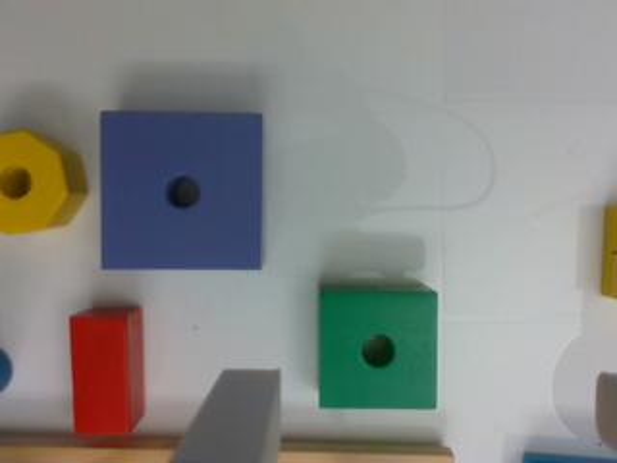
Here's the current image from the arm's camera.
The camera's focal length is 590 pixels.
- the point at (216, 91) depth estimate: 0.32 meters.
- lens-to-point at (45, 20) distance: 0.32 meters.
- the point at (97, 419) distance from lens: 0.30 meters.
